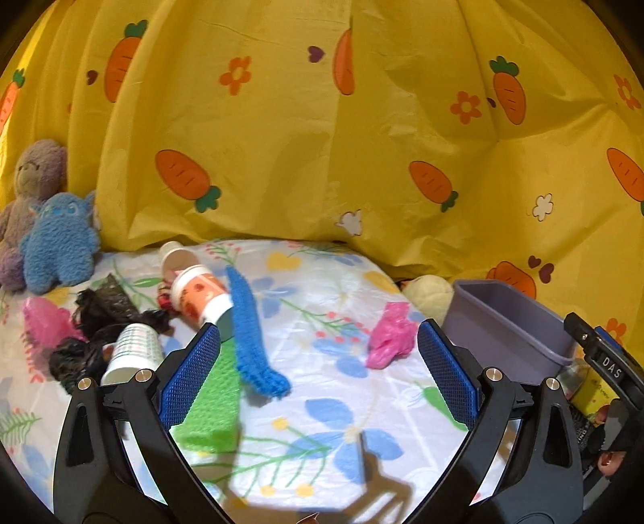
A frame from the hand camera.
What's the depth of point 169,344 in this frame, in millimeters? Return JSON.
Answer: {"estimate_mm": 239}
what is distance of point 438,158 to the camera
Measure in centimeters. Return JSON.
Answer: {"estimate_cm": 50.3}
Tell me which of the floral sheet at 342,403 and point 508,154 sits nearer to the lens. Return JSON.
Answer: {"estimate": "floral sheet at 342,403"}
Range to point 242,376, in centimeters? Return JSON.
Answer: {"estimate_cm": 16.9}
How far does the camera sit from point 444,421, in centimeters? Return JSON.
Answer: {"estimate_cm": 18.9}
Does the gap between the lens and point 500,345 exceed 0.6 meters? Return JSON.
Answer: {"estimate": false}
